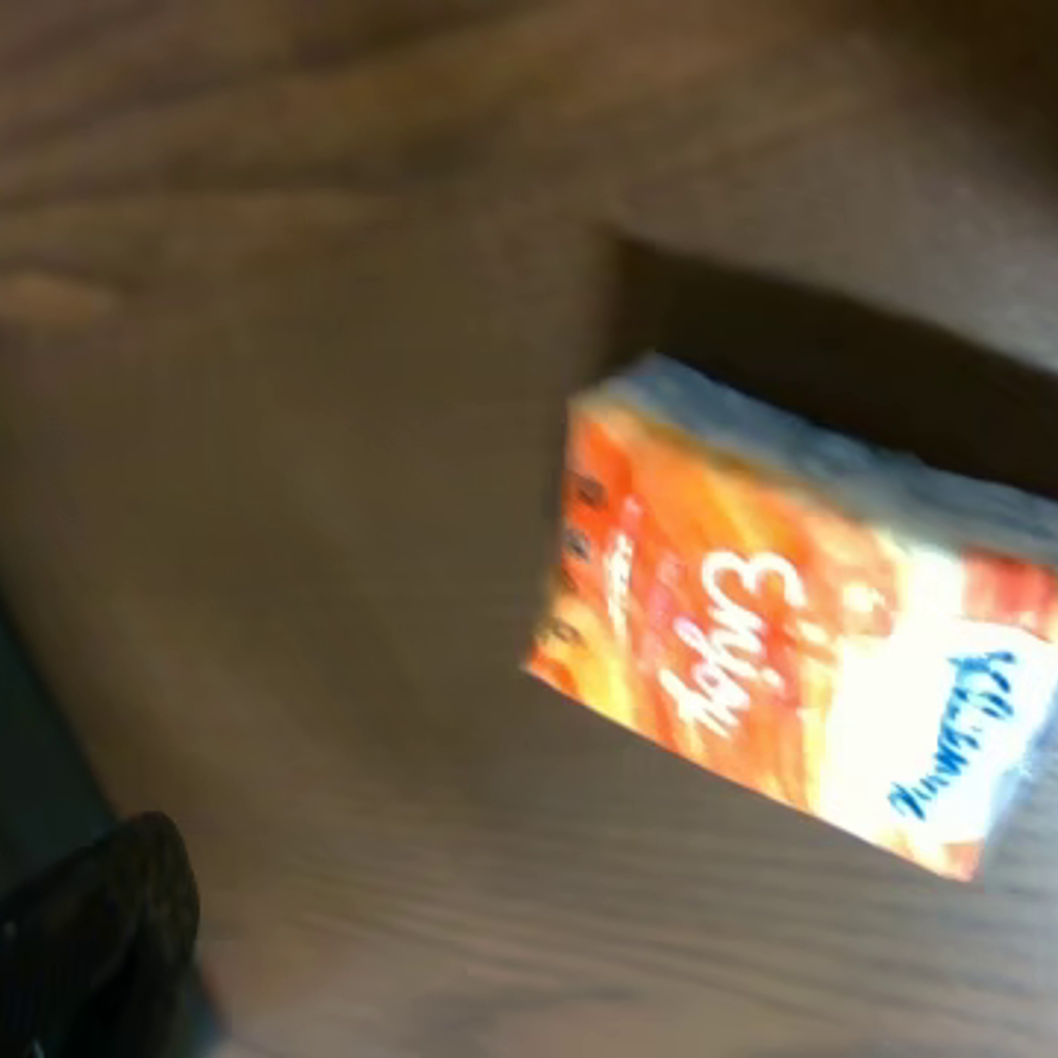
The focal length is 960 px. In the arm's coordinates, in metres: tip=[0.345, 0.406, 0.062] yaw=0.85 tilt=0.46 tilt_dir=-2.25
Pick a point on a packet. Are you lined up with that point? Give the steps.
Packet: pixel (827, 615)
Where the gripper would land: (762, 699)
Gap right in the picture ~ 0.007 m
Gap up in the picture ~ 0.014 m
Picture right, in the arm's axes = (cos(yaw), sin(yaw)) = (cos(0.85), sin(0.85)) = (0.660, 0.751)
Picture up, in the arm's axes = (-sin(yaw), cos(yaw)) = (-0.751, 0.660)
Move = gap right * picture right + gap up * picture up = 0.007 * (0.660, 0.751) + 0.014 * (-0.751, 0.660) = (-0.006, 0.014) m
Goal = tip + move = (0.345, 0.406) + (-0.006, 0.014) = (0.339, 0.420) m
Length of the move = sqrt((-0.006)**2 + 0.014**2) = 0.015 m
Lined up (within 0.02 m)? 0.015 < 0.02, so yes
